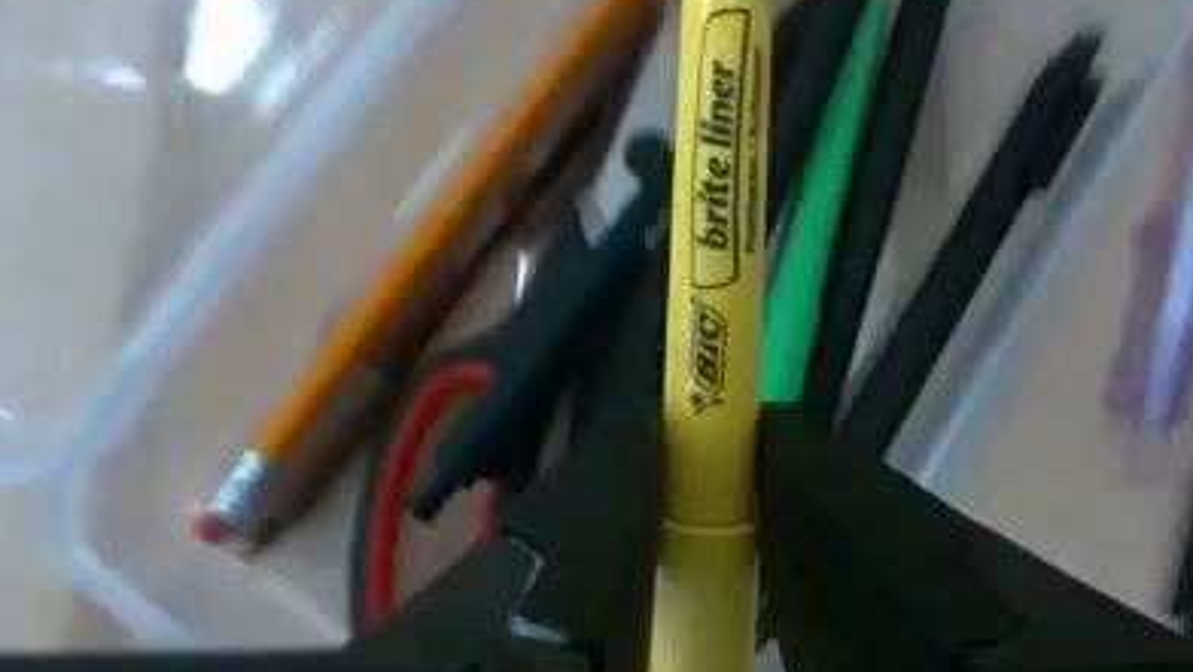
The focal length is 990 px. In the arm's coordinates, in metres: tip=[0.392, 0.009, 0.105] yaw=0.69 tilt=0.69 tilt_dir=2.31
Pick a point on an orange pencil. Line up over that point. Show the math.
Orange pencil: at (421, 250)
Going straight down, the gripper lands at: (708, 444)
Error right in the picture ≈ -0.059 m
Error up in the picture ≈ 0.062 m
Picture right, in the arm's axes = (cos(yaw), sin(yaw)) = (cos(0.69), sin(0.69)) = (0.771, 0.637)
Picture up, in the arm's axes = (-sin(yaw), cos(yaw)) = (-0.637, 0.771)
Move = error right * picture right + error up * picture up = -0.059 * (0.771, 0.637) + 0.062 * (-0.637, 0.771) = (-0.085, 0.010) m
Target = tip + move = (0.392, 0.009) + (-0.085, 0.010) = (0.307, 0.019) m
Length of the move = sqrt((-0.085)^2 + 0.010^2) = 0.086 m
Already lined up (within 0.02 m)? 0.086 >= 0.02, so no
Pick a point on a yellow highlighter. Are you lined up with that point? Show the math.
Yellow highlighter: at (707, 171)
Going straight down, the gripper lands at: (708, 444)
Error right in the picture ≈ 0.000 m
Error up in the picture ≈ 0.025 m
Picture right, in the arm's axes = (cos(yaw), sin(yaw)) = (cos(0.69), sin(0.69)) = (0.771, 0.637)
Picture up, in the arm's axes = (-sin(yaw), cos(yaw)) = (-0.637, 0.771)
Move = error right * picture right + error up * picture up = 0.000 * (0.771, 0.637) + 0.025 * (-0.637, 0.771) = (-0.016, 0.019) m
Target = tip + move = (0.392, 0.009) + (-0.016, 0.019) = (0.376, 0.028) m
Length of the move = sqrt((-0.016)^2 + 0.019^2) = 0.025 m
Lined up (within 0.02 m)? 0.025 >= 0.02, so no
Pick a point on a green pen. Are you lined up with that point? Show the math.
Green pen: at (811, 244)
Going straight down, the gripper lands at: (708, 444)
Error right in the picture ≈ 0.026 m
Error up in the picture ≈ 0.057 m
Picture right, in the arm's axes = (cos(yaw), sin(yaw)) = (cos(0.69), sin(0.69)) = (0.771, 0.637)
Picture up, in the arm's axes = (-sin(yaw), cos(yaw)) = (-0.637, 0.771)
Move = error right * picture right + error up * picture up = 0.026 * (0.771, 0.637) + 0.057 * (-0.637, 0.771) = (-0.016, 0.061) m
Target = tip + move = (0.392, 0.009) + (-0.016, 0.061) = (0.376, 0.070) m
Length of the move = sqrt((-0.016)^2 + 0.061^2) = 0.063 m
Lined up (within 0.02 m)? 0.063 >= 0.02, so no
